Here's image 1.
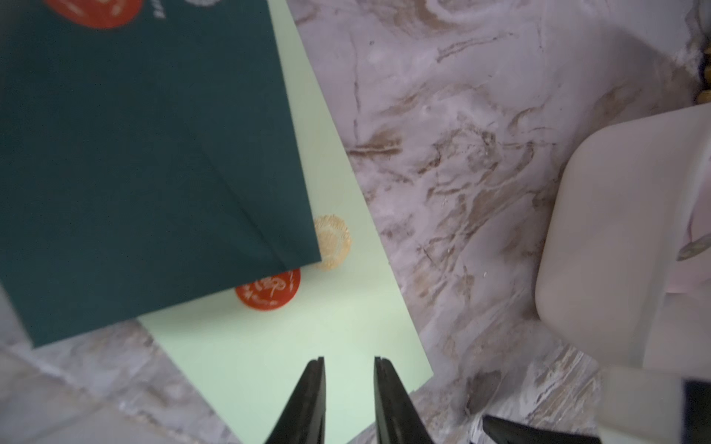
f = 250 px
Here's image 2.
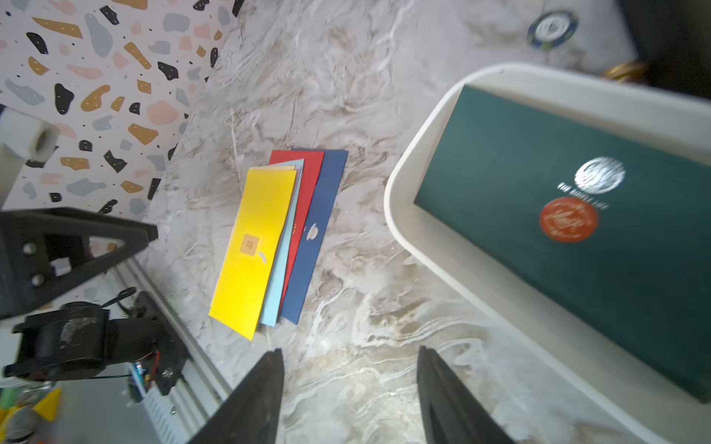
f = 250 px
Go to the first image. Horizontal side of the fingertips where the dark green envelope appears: left
